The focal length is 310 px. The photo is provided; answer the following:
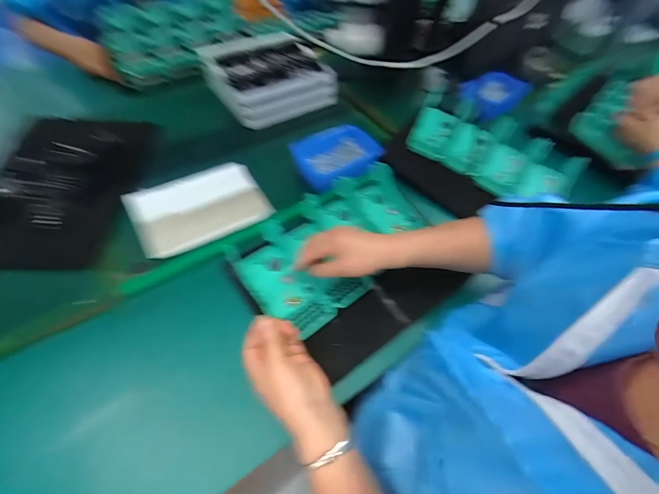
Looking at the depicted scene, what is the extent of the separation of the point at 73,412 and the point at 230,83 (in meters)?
0.606

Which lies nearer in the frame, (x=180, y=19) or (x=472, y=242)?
(x=472, y=242)

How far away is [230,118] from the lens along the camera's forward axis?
66.1 centimetres

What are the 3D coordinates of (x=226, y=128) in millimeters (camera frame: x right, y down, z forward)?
(-222, -254, 663)

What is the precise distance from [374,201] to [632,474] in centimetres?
47.5

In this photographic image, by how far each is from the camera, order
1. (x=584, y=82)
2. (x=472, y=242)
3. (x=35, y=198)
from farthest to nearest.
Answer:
(x=584, y=82), (x=35, y=198), (x=472, y=242)

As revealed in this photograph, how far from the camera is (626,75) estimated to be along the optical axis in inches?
41.01

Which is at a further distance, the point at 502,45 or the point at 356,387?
the point at 502,45

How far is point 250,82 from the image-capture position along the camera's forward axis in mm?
631

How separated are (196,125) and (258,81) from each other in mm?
160

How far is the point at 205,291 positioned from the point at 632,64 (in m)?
1.509

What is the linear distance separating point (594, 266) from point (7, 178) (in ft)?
2.684

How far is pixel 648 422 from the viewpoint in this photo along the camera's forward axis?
15.5 centimetres

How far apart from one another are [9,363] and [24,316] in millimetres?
59

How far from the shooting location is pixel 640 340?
17.3 cm

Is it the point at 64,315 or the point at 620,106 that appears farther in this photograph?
the point at 620,106

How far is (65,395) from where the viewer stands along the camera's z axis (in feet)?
1.331

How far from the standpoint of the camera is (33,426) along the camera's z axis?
380mm

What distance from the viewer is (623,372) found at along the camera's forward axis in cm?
17.5

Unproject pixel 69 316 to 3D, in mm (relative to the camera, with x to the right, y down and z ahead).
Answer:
(-358, 95, 424)

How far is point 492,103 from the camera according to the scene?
72.1 centimetres

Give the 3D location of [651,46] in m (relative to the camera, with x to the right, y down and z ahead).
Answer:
(1.100, -0.688, 1.057)

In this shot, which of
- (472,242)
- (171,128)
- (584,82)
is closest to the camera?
(472,242)
